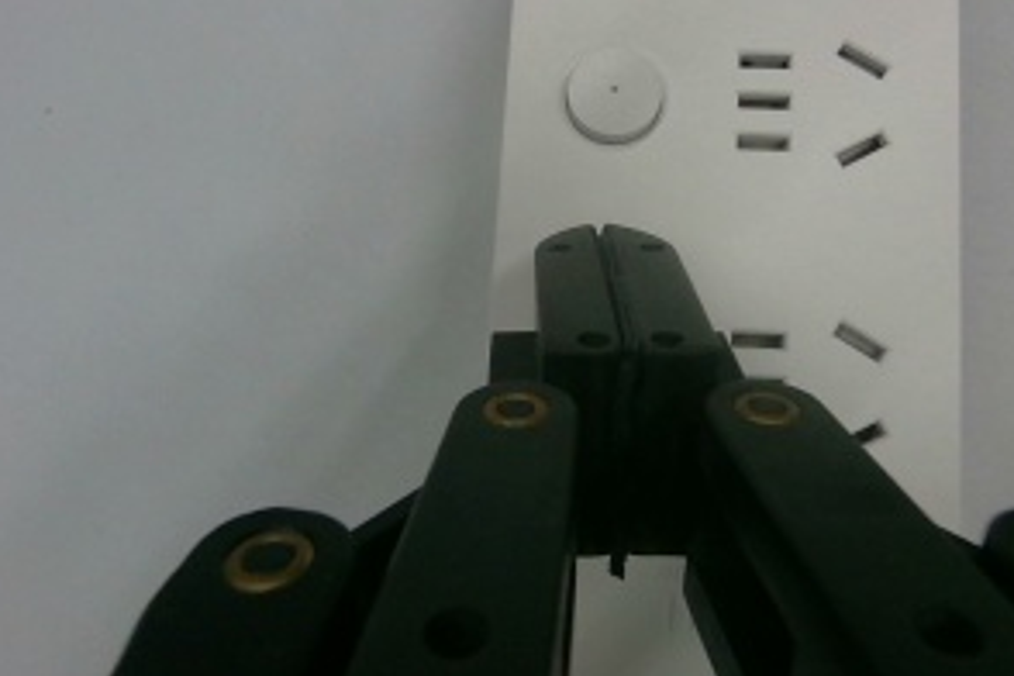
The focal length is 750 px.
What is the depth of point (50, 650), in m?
0.140
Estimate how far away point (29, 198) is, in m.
0.152
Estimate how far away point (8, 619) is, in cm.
14.1
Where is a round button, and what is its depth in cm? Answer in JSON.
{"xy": [615, 84], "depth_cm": 11.3}
